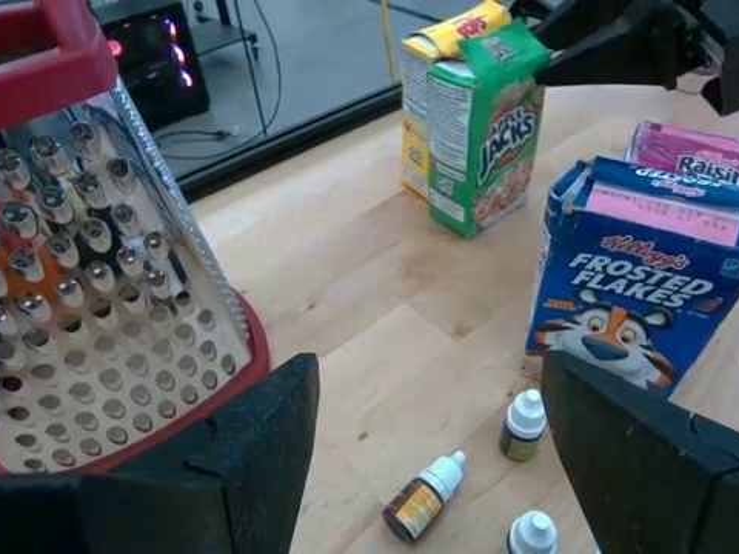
Query: In standard image pixel coordinates, would the check x(the grater) > x(the small bottle located at 427,493) pass?
Result: no
Query: If each object's y is its pixel distance from the top edge of the image, which is nearer zero, the small bottle located at 427,493 or the grater?
Result: the grater
Query: Would a sideways shift to the camera's right take the gripper toward or away from the grater?
Result: away from
Query: If y increases upward from the bottom of the image, is the y of the grater minus the y of the small bottle located at 427,493 positive or negative?
Result: positive
